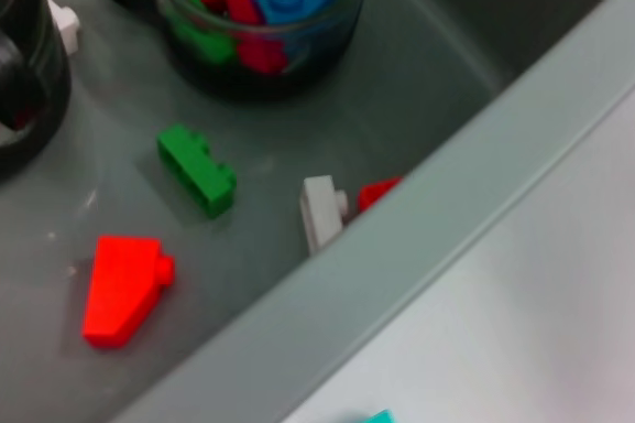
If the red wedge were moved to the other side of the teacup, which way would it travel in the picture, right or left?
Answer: Right.
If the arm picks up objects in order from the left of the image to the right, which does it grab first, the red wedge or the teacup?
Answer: The red wedge.
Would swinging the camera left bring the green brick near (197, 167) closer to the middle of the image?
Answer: Yes.
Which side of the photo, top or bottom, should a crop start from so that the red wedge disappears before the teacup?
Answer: Bottom.
